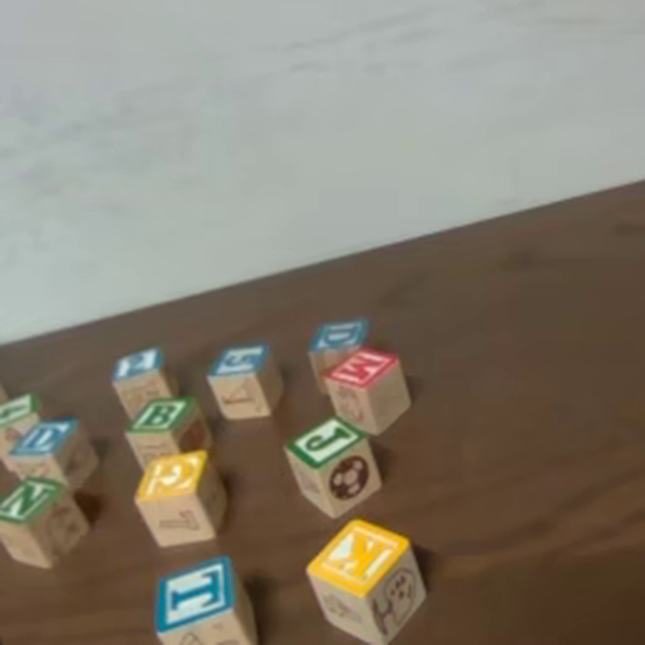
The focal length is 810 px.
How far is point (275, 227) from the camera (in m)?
0.615
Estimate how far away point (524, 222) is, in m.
0.599
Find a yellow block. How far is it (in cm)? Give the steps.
Location: (362, 554)
Edge pixels: (333, 583), (386, 530)
Apparent size = √((386 - 333)² + (583 - 530)²) = 75 px
Real size ≈ 2.8 cm
Distance from the camera = focal length · real size / apparent size = 810 · 2.8 / 75 = 30.2 cm
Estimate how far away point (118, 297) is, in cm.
63.2
